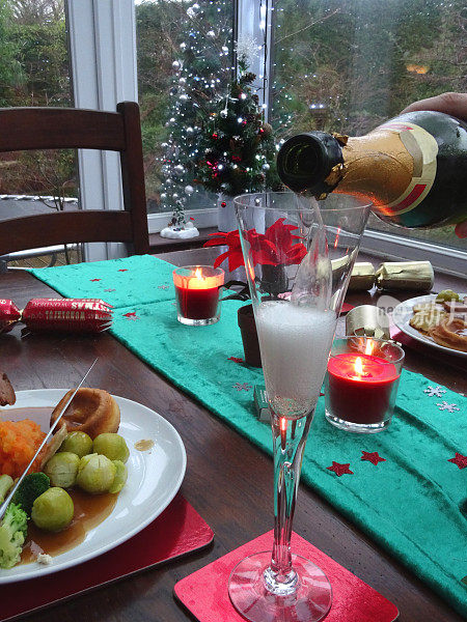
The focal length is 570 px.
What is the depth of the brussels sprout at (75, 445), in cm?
61.2
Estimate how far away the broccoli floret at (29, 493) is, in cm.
53.4
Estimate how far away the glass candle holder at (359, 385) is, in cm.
70.1
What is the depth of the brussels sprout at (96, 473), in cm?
57.0
